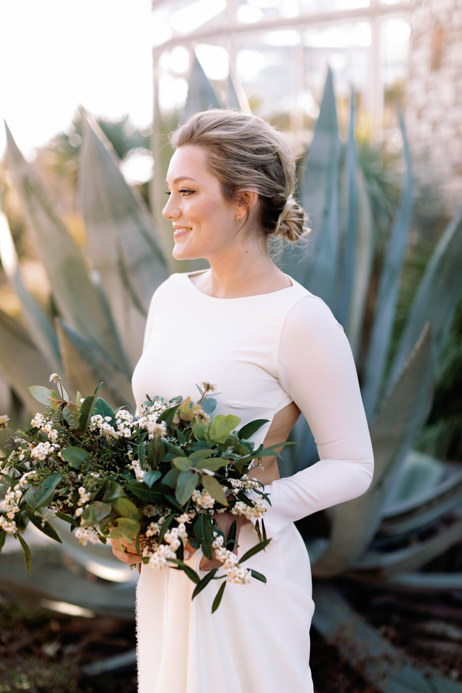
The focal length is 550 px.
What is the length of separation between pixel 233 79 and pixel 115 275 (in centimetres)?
99

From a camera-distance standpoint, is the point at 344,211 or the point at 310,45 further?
the point at 310,45

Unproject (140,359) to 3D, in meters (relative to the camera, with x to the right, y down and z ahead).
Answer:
(-0.22, 0.03, 1.38)

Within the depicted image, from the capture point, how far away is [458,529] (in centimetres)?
222

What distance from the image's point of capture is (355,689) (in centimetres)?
203

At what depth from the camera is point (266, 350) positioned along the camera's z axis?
3.89 ft

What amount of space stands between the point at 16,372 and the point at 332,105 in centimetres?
161

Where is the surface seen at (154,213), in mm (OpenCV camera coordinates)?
(-325, -565, 2354)

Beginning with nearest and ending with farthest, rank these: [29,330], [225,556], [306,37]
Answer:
[225,556] → [29,330] → [306,37]

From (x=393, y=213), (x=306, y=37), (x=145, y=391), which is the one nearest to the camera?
(x=145, y=391)

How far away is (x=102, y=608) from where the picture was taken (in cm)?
206

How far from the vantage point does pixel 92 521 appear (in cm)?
87

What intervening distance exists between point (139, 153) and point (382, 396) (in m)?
10.4

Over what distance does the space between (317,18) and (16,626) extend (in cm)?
1063

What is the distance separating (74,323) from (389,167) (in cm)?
511

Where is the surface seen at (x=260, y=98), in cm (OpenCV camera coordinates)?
(58, -479, 1070)

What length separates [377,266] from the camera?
4.77 m

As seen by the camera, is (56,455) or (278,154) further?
(278,154)

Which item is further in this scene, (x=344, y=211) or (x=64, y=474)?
(x=344, y=211)

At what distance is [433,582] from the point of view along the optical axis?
224 cm

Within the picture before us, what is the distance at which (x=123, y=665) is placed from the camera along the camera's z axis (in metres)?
2.09

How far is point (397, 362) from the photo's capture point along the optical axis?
2.57 meters

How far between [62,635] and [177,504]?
6.22 ft
